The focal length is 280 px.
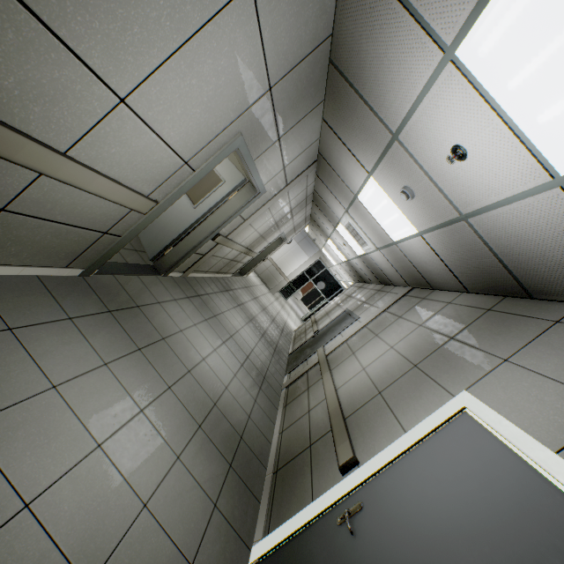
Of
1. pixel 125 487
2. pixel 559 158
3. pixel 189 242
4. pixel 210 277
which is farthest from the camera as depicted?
pixel 210 277

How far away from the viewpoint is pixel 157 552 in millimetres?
1743

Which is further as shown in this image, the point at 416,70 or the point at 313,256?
the point at 313,256

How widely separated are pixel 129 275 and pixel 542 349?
4325 millimetres

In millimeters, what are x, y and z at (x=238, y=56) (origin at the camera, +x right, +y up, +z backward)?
(-306, 1581, -1980)

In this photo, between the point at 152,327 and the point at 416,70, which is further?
the point at 152,327

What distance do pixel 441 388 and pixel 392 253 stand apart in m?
3.05

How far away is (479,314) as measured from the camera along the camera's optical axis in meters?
3.06

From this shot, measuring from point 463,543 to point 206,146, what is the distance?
126 inches

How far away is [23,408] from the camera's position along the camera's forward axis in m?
1.67

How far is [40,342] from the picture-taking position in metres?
2.04

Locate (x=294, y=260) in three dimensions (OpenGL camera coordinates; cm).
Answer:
(65, 110, -1435)

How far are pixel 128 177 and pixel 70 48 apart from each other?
101 cm

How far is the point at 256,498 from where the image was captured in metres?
2.85

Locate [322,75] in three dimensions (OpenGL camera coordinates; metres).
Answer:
(0.41, 2.13, -2.90)

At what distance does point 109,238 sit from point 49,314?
0.86 metres

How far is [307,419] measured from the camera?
149 inches

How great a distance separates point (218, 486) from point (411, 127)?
357 centimetres

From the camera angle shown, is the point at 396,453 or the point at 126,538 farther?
the point at 396,453

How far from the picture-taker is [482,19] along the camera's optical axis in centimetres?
142

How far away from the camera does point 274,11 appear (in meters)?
1.87

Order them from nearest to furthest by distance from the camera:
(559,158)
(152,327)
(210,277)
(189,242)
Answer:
(559,158)
(152,327)
(189,242)
(210,277)

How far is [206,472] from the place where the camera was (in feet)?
8.28
